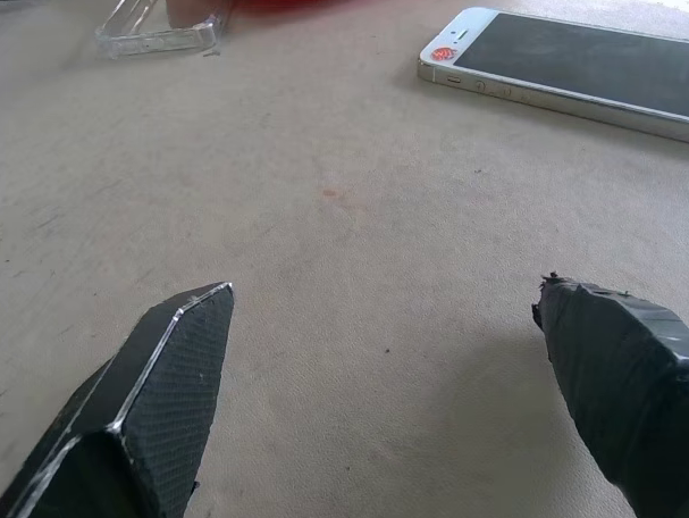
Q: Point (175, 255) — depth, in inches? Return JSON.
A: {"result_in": 5.1}
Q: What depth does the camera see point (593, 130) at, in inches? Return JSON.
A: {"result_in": 5.9}
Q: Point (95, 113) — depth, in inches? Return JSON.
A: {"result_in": 7.3}
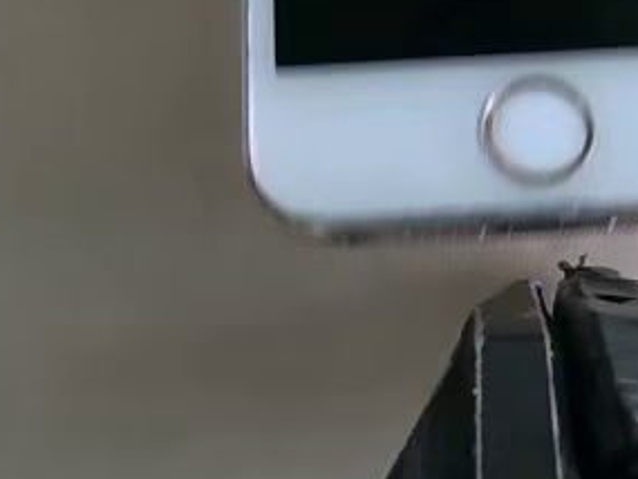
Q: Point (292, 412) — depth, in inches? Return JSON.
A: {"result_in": 4.0}
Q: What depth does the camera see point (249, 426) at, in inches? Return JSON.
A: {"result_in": 4.0}
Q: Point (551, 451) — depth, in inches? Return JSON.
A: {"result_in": 2.4}
